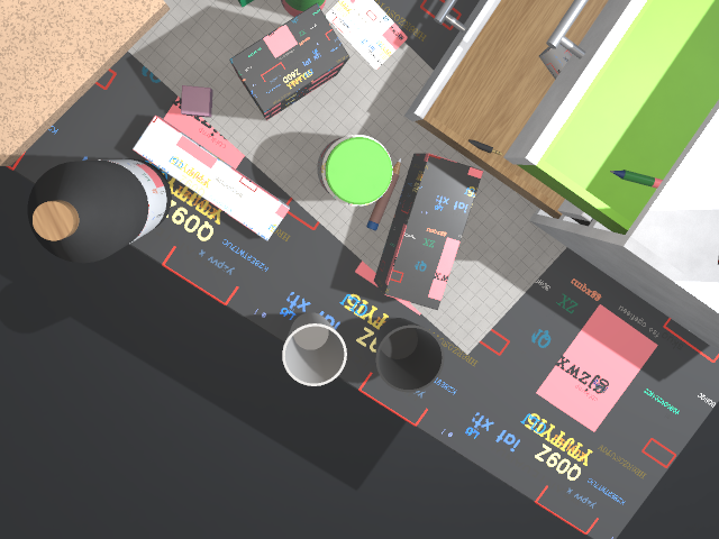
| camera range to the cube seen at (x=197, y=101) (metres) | 0.82 |
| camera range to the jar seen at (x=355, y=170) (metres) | 0.76 |
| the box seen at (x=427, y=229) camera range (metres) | 0.81 |
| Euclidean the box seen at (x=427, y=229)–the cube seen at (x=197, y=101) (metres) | 0.29 |
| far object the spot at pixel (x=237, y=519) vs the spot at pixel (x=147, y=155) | spot at pixel (x=237, y=519) |
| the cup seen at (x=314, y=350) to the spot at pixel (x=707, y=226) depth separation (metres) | 0.23 |
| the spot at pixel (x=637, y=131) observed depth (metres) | 0.73 |
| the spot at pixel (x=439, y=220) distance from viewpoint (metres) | 0.81 |
